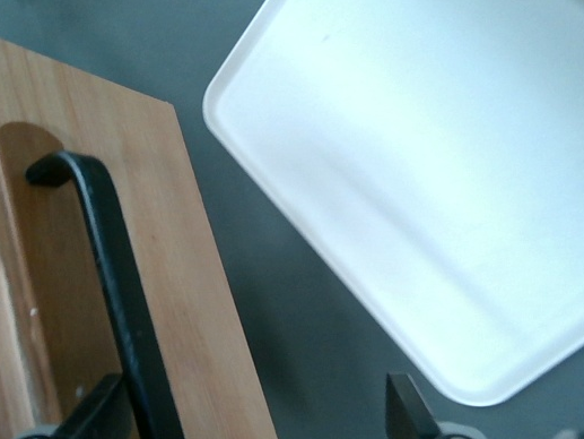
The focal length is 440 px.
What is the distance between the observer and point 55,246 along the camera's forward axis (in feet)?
0.556

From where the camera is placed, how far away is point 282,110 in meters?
0.415

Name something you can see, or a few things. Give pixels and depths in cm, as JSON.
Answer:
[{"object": "handle", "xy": [116, 299], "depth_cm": 14.6}]

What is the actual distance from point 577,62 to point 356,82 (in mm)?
161

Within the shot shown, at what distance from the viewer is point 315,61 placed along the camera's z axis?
1.309 ft

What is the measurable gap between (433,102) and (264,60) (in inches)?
6.60

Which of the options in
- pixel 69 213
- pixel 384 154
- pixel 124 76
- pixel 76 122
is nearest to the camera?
pixel 69 213

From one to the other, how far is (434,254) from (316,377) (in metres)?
0.157

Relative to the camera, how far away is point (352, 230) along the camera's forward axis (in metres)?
0.382

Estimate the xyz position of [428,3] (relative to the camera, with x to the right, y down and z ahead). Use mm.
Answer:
(109, -173, 354)

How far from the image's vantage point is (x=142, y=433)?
0.133 metres

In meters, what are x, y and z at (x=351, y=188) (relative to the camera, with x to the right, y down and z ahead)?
(0.052, -0.027, 0.382)

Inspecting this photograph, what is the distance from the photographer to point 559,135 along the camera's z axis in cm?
31.2

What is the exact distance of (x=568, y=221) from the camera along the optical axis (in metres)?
0.309

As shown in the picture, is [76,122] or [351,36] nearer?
[76,122]

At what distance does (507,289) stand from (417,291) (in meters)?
0.066

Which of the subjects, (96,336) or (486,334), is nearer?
(96,336)

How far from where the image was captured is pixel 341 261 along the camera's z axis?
1.266 feet
